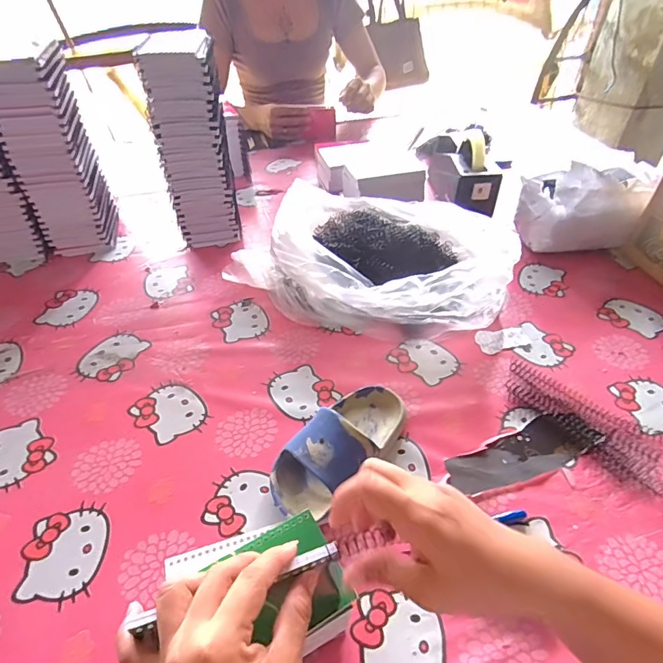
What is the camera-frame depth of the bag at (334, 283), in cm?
66.9
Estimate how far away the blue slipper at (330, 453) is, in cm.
46.3
